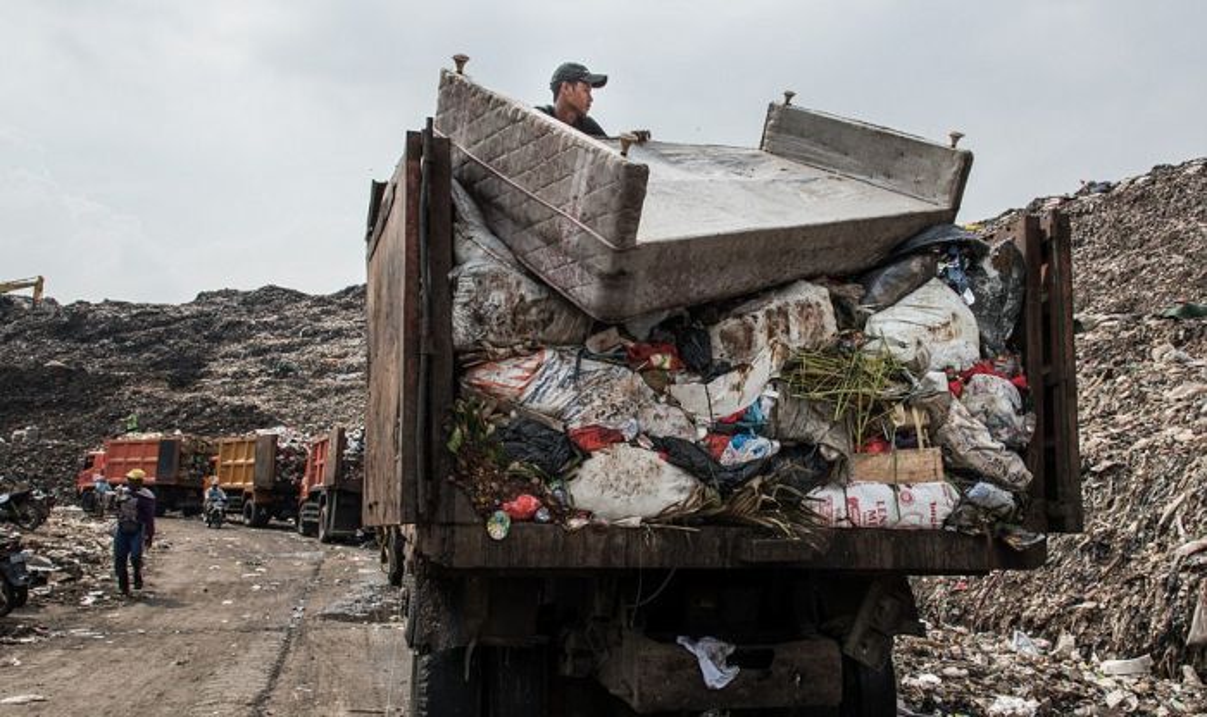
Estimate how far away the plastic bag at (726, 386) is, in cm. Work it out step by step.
Opposite edges: (672, 400), (783, 356)
Actual size ≈ 38.8 cm
Apparent size = √((783 - 672)² + (400 - 356)²) = 119 px
Focal length ≈ 1090 px
Depth = focal length × actual size / apparent size = 1090 × 38.8 / 119 = 355.4 cm
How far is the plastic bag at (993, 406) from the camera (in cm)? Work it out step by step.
Opposite edges: (971, 377), (1030, 439)
Actual size ≈ 29.7 cm
Apparent size = √((1030 - 971)² + (439 - 377)²) = 86 px
Depth = focal length × actual size / apparent size = 1090 × 29.7 / 86 = 376.4 cm
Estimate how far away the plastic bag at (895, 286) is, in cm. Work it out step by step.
Opposite edges: (863, 297), (937, 262)
Actual size ≈ 30.3 cm
Apparent size = √((937 - 863)² + (297 - 262)²) = 82 px
Depth = focal length × actual size / apparent size = 1090 × 30.3 / 82 = 402.8 cm
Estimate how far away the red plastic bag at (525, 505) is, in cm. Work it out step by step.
Opposite edges: (502, 506), (542, 505)
Actual size ≈ 11.8 cm
Apparent size = √((542 - 502)² + (506 - 505)²) = 40 px
Depth = focal length × actual size / apparent size = 1090 × 11.8 / 40 = 321.6 cm
